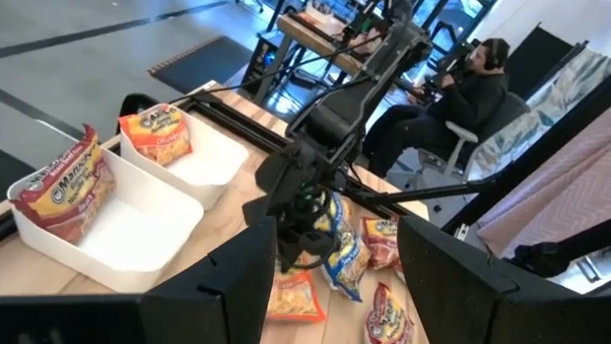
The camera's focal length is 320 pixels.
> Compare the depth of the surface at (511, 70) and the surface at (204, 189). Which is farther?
the surface at (511, 70)
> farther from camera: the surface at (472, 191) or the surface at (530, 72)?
the surface at (530, 72)
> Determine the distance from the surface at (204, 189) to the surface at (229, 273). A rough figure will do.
roughly 48 cm
